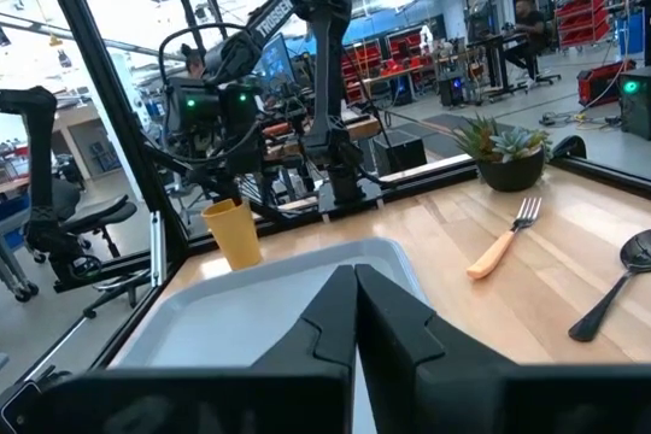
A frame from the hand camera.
To slide the spoon at x=649, y=248 toward the tan handle at x=480, y=270, which way do I push it, right or left, from the camera's view?
Answer: left
With the camera held level facing north, which way from centre lies the tan handle at x=480, y=270, east or west?
Answer: east
